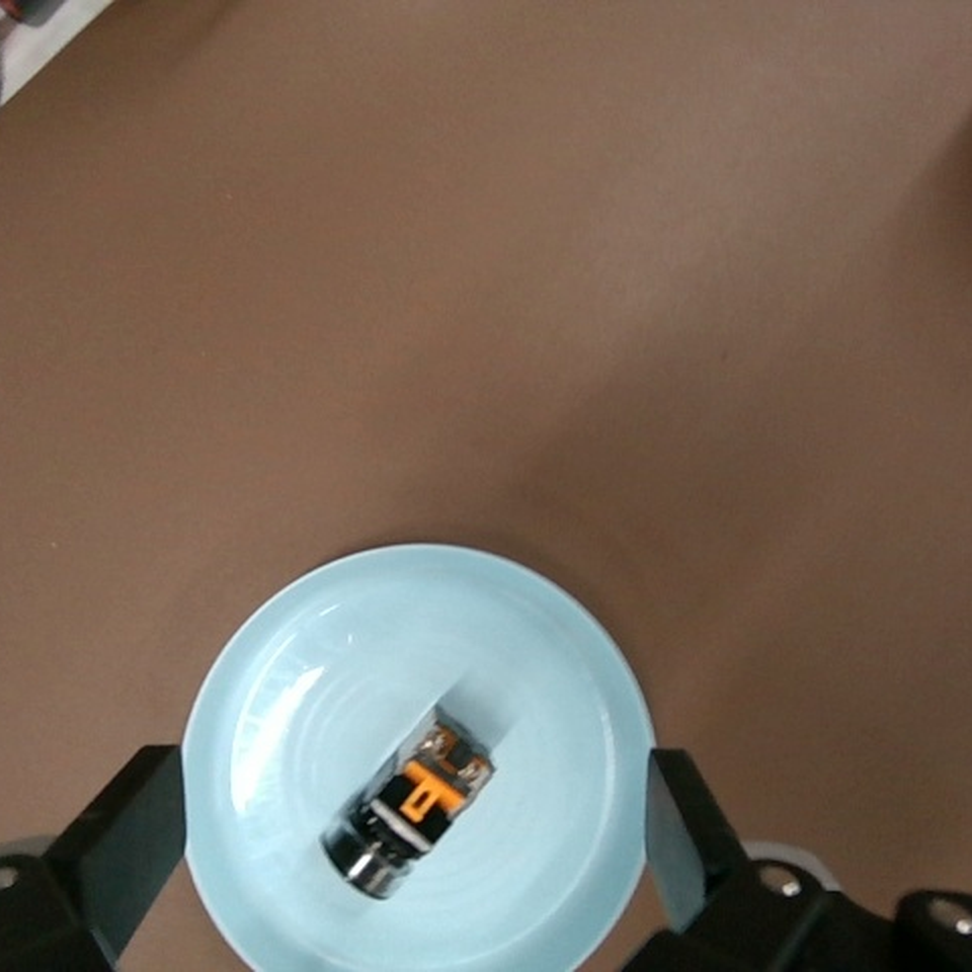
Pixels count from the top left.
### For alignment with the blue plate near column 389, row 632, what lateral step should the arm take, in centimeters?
2.1 cm to the left

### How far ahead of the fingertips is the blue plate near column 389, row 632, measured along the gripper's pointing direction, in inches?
approximately 6.1 in

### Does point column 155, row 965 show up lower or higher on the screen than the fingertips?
lower

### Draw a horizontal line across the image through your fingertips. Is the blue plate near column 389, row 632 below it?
no

